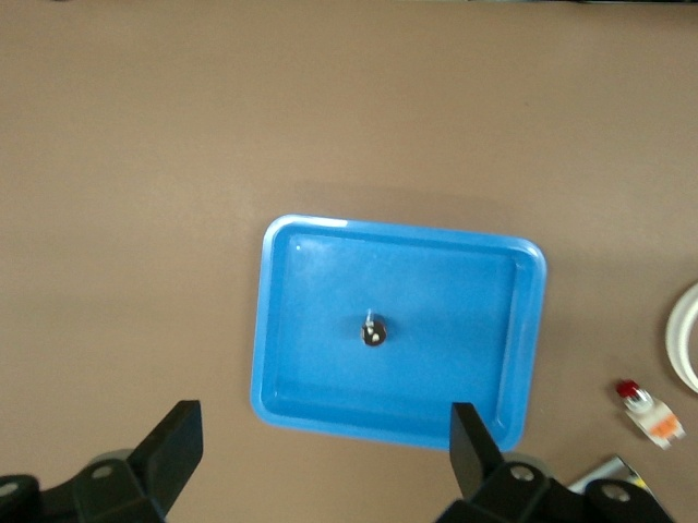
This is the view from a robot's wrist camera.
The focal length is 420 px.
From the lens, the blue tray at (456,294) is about 53 centimetres away.
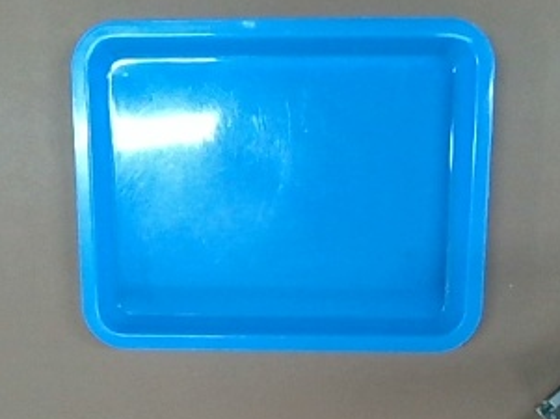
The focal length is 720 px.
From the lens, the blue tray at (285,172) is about 61 centimetres away.
